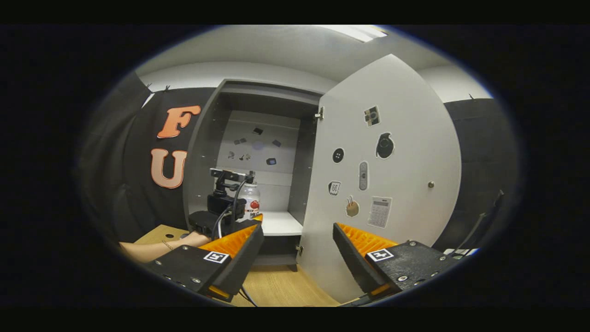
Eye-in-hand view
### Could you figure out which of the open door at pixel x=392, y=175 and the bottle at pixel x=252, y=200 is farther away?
the bottle

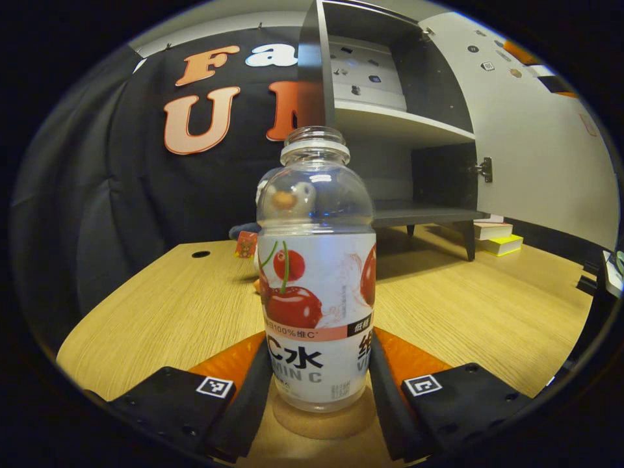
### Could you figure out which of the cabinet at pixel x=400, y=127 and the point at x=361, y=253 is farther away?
the cabinet at pixel x=400, y=127

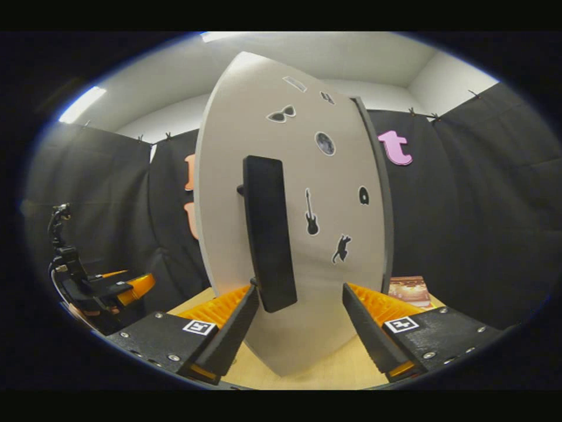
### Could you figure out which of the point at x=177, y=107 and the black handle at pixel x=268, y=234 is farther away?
the point at x=177, y=107

